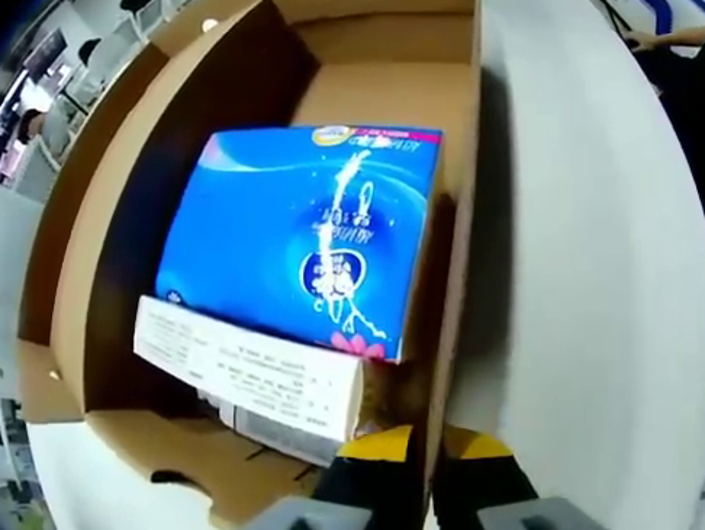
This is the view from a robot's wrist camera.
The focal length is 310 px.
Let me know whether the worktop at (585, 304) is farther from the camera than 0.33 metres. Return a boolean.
false
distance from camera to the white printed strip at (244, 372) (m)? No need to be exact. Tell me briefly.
Roughly 0.10 metres from the viewpoint.
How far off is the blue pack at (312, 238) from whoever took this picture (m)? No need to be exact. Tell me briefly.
0.11 metres, roughly.
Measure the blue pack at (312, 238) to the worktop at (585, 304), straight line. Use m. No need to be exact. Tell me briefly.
Close to 0.14 metres.
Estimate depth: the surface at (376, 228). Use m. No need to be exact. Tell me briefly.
0.11 metres from the camera.
